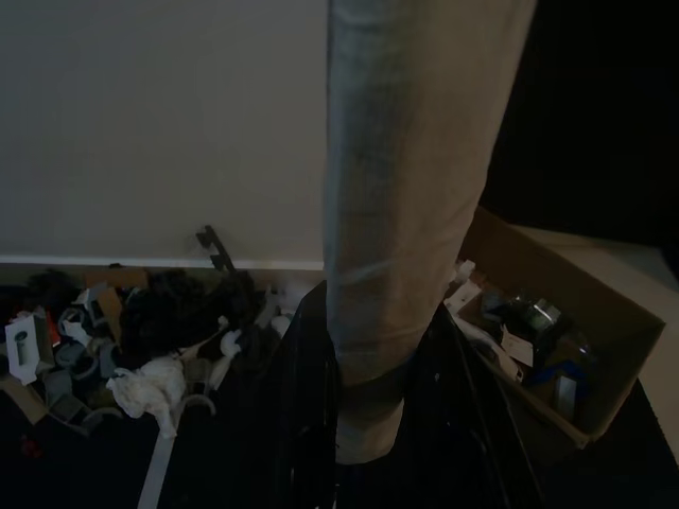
Is point 337,366 further away from the camera than point 20,263? Reply YES or NO.
Answer:
NO
Please tell me the depth of point 32,352 as seen from the camera. In centimeters, please. Number only.
Answer:
52.3
Does point 224,362 appear closer to the camera than point 390,320 in this picture? Reply YES or NO.
Answer:
NO
Estimate depth: point 255,357. In centimeters, please. Number only.
Answer:
52.3
